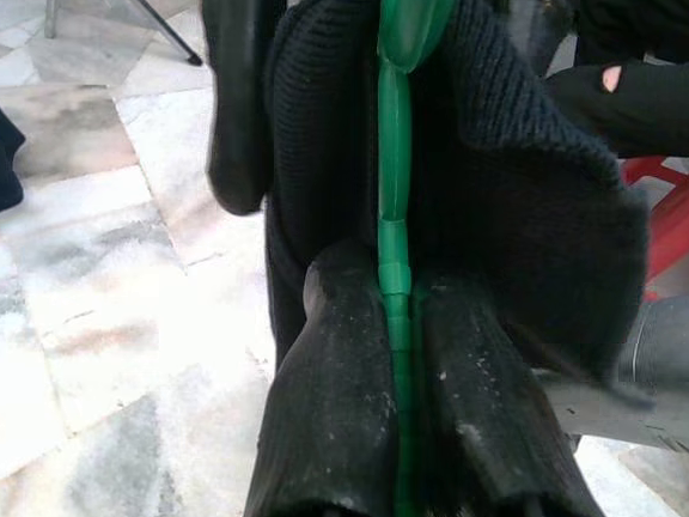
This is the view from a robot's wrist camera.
### In the actual world, point [578, 169] is how far from point [46, 153] in m? Round it.
It's about 1.20 m.

### At what distance from the camera does point [47, 213] appear in m? Round it.
It's roughly 0.96 m from the lens.

### Depth of point [662, 479] minus depth of point [682, 332] in m? Round it.
It's 0.51 m farther away.

